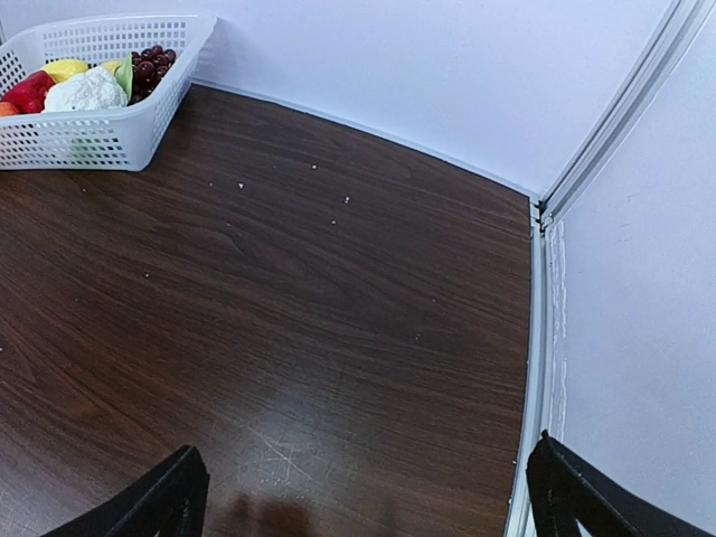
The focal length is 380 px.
Horizontal and vertical move so the jaws point at the food at (93, 90)? In metres, please.
=> About 0.297 m left and 0.138 m up.
Compute the lateral displacement of the basket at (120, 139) from the center of the fingertips. In metres, please.
=> Close to 0.236 m left.
How far to go forward till I'm level with the food at (93, 90)? In metres, please.
=> Approx. 0.297 m.
Please estimate how far the basket lies ahead of the gripper tips along its pointing axis. In metres, please.
=> The basket is 0.259 m ahead.
